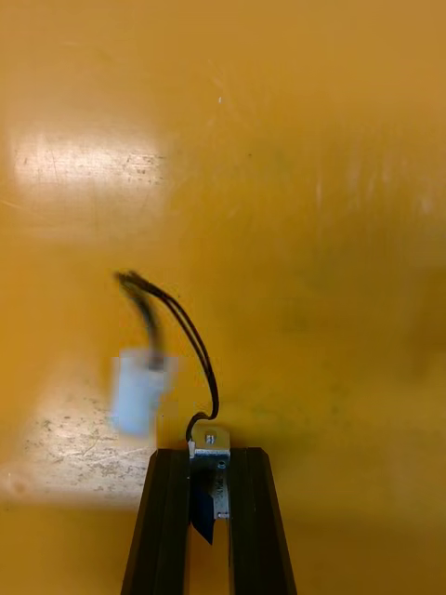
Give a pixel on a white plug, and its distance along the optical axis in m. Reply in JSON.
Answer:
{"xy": [138, 390], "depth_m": 0.098}

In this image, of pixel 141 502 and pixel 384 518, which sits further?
pixel 384 518

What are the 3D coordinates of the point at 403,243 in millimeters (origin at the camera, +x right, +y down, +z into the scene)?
(45, -11, 86)

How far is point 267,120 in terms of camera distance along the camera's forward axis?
0.08 metres

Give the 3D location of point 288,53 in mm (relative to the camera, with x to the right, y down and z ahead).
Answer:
(16, -51, 78)

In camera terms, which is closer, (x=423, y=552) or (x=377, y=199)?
(x=377, y=199)

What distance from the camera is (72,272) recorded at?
91 mm

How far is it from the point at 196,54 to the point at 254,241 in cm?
4.3

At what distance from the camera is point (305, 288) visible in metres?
0.09

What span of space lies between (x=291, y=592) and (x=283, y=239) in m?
0.07

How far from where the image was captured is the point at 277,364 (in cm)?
9.5

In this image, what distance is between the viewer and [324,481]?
0.10m

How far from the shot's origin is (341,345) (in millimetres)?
93

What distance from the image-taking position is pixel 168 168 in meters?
0.08

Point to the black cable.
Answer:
[205,359]

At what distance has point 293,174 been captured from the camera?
84mm

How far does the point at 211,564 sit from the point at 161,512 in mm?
47

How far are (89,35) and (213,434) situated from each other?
10.0cm

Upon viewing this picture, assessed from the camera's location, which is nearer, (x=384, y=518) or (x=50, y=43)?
(x=50, y=43)
